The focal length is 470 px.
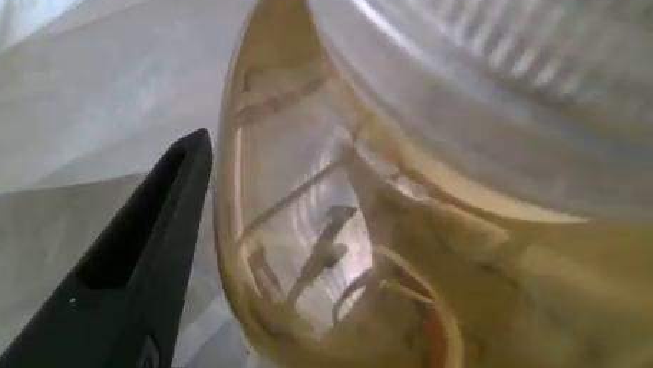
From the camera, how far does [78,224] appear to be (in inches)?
6.99

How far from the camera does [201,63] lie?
16.6 centimetres

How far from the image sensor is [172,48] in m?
0.161

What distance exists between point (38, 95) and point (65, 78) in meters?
0.011

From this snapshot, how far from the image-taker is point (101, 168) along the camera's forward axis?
17.9cm

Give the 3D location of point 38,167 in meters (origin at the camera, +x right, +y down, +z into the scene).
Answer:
(-0.105, -0.006, 0.172)

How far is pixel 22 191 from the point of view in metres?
0.177

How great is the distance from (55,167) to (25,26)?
5.1 cm

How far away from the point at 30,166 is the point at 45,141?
0.011m

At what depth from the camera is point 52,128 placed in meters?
0.167

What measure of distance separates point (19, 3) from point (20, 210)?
0.248ft

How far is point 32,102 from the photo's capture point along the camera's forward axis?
161mm

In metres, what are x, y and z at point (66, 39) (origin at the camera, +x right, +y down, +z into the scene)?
(-0.085, -0.048, 0.154)

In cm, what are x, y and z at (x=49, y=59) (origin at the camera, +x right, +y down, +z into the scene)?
(-9.2, -4.1, 15.6)

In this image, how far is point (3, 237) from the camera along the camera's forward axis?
173 mm

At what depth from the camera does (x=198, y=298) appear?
6.94 inches

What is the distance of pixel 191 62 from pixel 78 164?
0.058 meters

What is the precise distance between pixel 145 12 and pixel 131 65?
2.0 cm
